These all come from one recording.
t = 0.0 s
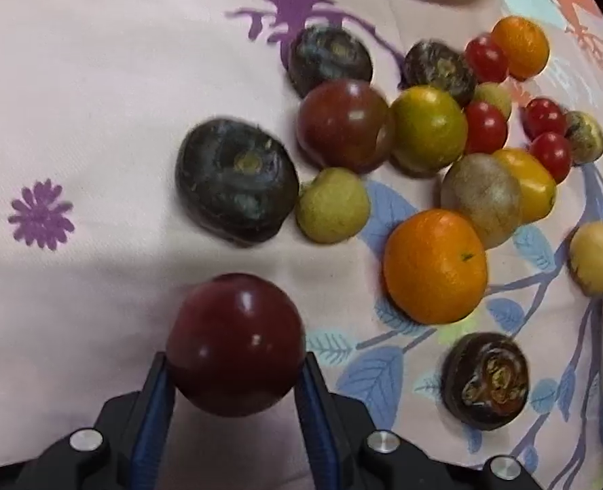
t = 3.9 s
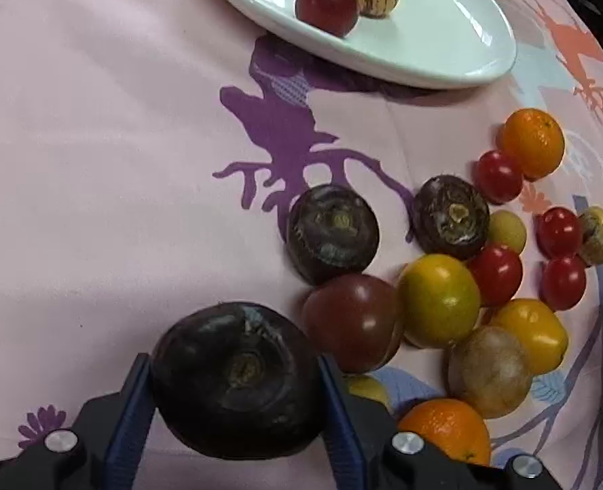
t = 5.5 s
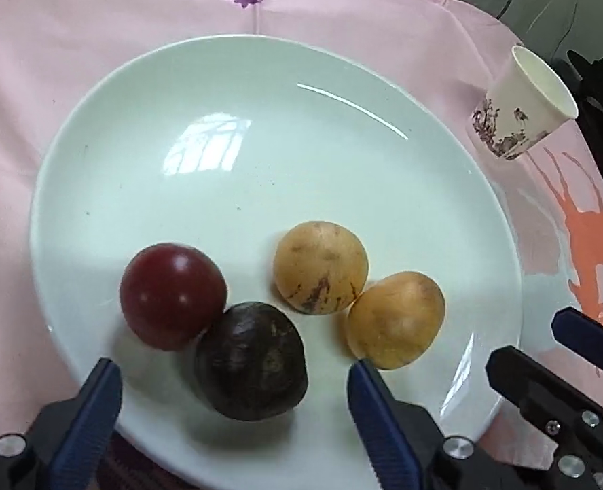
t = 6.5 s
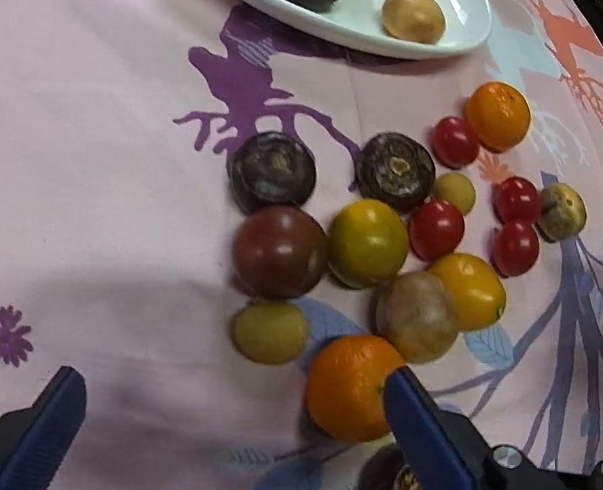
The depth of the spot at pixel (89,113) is 191 millimetres.
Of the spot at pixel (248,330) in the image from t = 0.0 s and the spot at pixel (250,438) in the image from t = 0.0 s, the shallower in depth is the spot at pixel (248,330) in the image from t = 0.0 s.
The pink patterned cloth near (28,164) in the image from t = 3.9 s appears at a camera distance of 162 millimetres.
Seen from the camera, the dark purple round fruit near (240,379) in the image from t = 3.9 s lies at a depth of 99 millimetres.
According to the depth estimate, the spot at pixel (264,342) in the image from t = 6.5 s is 162 millimetres from the camera.
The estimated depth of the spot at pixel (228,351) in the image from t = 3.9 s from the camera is 102 millimetres.
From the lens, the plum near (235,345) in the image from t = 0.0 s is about 92 millimetres away.
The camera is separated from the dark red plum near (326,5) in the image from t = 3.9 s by 217 millimetres.
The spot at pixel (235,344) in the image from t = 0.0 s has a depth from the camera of 92 millimetres.
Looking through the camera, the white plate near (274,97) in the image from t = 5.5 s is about 244 millimetres away.
